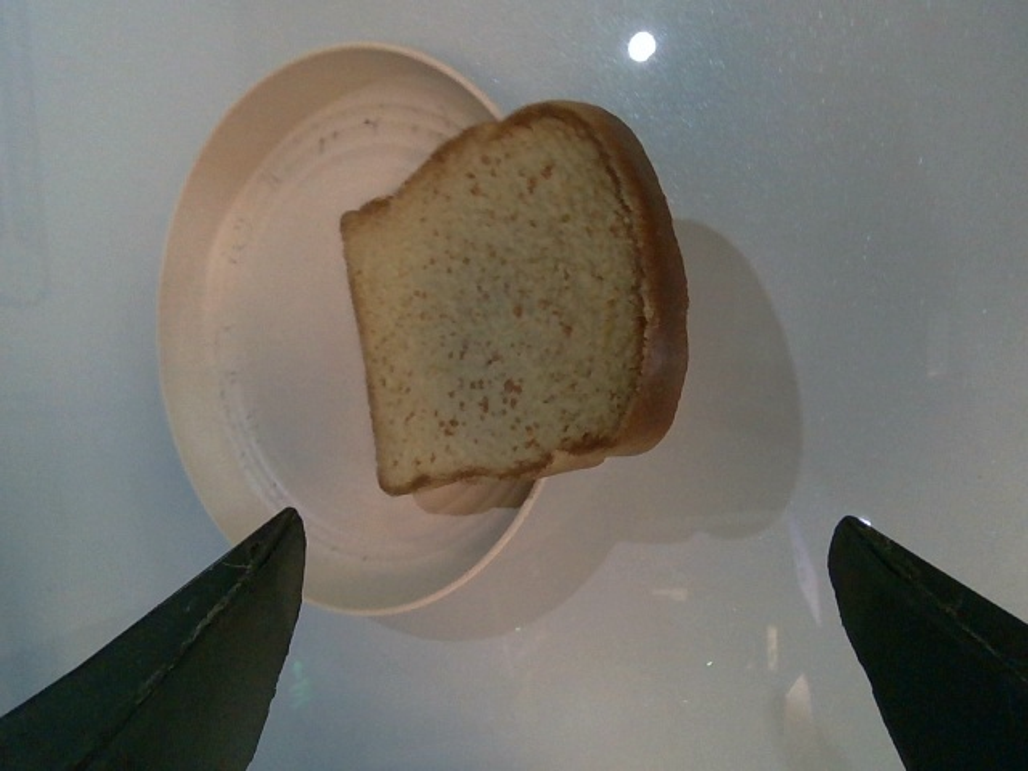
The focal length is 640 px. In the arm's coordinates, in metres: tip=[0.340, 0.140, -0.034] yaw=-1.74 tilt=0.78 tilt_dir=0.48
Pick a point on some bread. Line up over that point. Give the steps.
Bread: pixel (516, 280)
Where the gripper would land: (737, 486)
Gap right in the image ≈ -0.048 m
Gap up in the image ≈ 0.061 m
Image right, in the arm's axes = (cos(yaw), sin(yaw)) = (cos(-1.74), sin(-1.74)) = (-0.168, -0.986)
Image up, in the arm's axes = (-sin(yaw), cos(yaw)) = (0.986, -0.168)
Move = gap right * image right + gap up * image up = -0.048 * (-0.168, -0.986) + 0.061 * (0.986, -0.168) = (0.068, 0.037) m
Goal = tip + move = (0.340, 0.140) + (0.068, 0.037) = (0.408, 0.177) m
Distance to move = sqrt(0.068^2 + 0.037^2) = 0.077 m
Lined up already (within 0.02 m)? 0.077 >= 0.02, so no
